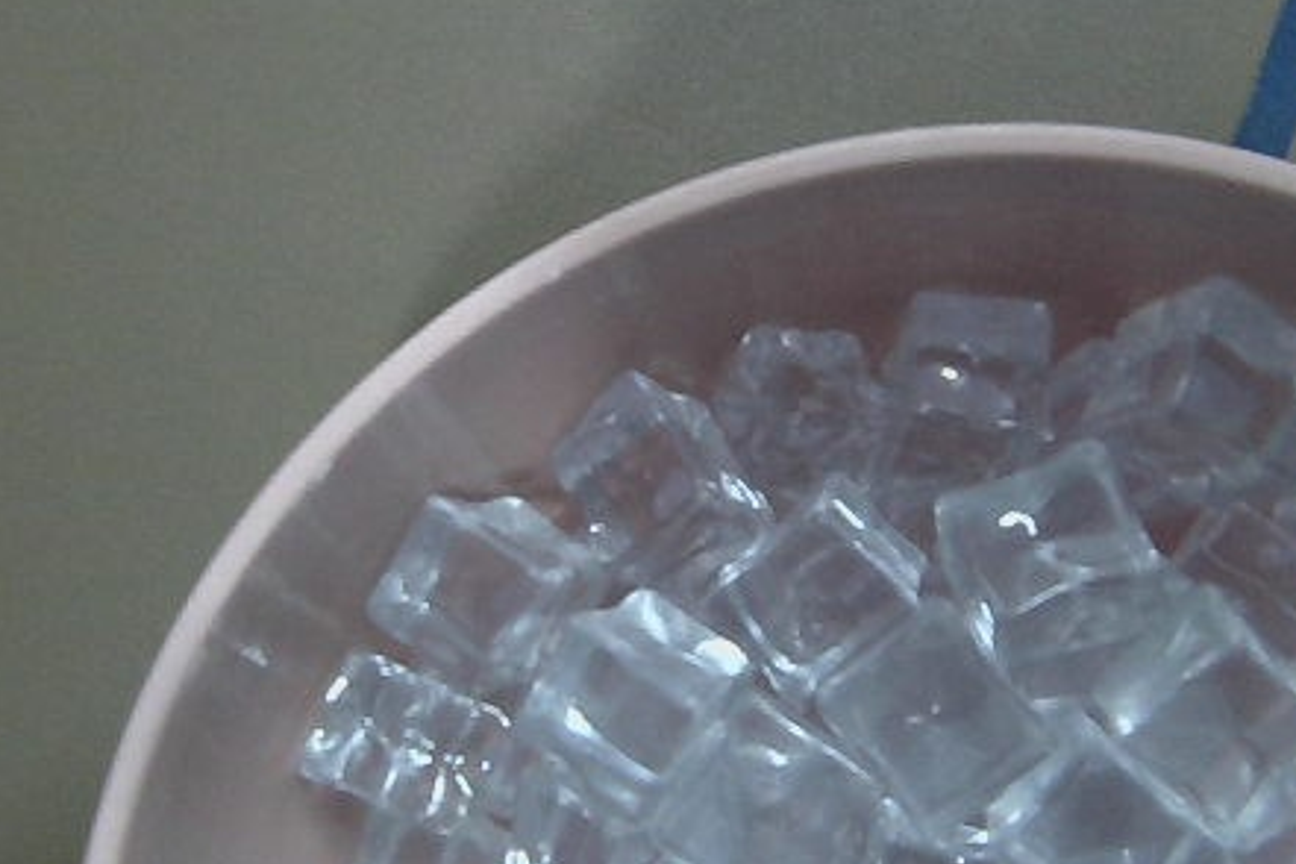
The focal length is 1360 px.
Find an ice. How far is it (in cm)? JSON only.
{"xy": [474, 592], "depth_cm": 18.7}
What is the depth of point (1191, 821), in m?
0.178
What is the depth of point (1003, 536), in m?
0.185
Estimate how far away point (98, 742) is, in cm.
24.0
